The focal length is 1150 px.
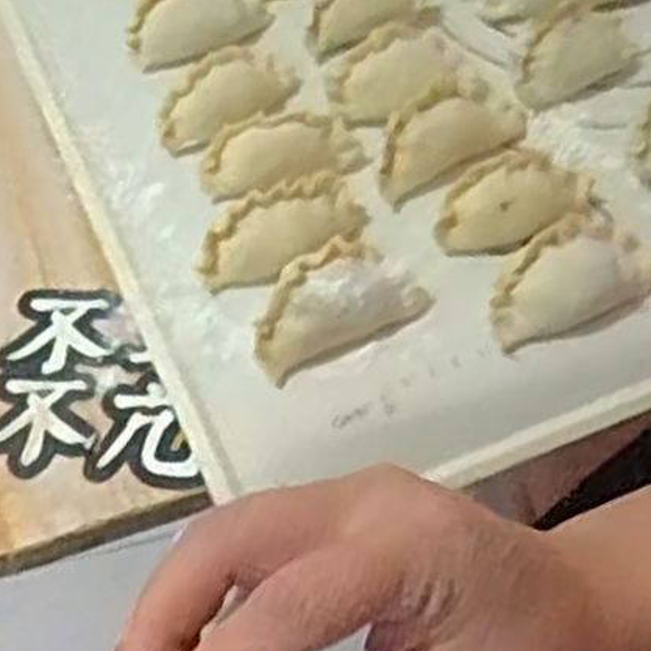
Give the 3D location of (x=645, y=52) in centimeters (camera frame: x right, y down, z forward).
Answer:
(12.8, -10.9, 46.6)

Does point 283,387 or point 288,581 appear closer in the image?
point 288,581

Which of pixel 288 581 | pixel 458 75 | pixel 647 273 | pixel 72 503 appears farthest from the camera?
pixel 458 75

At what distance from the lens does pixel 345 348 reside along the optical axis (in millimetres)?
382

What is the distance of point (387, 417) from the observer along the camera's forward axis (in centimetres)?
36.8

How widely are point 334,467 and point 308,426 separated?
0.016 meters

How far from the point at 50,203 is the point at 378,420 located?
0.488 feet

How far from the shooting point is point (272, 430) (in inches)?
14.47

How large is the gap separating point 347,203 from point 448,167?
0.136ft

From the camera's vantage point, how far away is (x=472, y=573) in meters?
0.265

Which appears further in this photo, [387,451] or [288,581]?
[387,451]

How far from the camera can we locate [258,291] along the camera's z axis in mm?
397

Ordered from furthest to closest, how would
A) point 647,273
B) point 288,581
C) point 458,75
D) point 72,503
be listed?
point 458,75 → point 647,273 → point 72,503 → point 288,581

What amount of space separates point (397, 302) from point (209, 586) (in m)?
0.148

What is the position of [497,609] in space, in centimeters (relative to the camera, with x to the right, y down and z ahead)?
(4.1, 6.9, 27.5)

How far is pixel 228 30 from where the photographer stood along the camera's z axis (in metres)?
0.465

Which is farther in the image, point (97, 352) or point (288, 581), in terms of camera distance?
point (97, 352)

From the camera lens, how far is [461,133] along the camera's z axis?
0.429 meters

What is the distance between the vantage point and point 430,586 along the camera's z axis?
0.859 ft

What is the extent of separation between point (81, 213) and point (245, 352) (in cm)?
8.7

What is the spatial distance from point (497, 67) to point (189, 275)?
151 millimetres

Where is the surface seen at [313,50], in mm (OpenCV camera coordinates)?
(-5, -108, 460)

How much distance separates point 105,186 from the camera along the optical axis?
0.424 meters
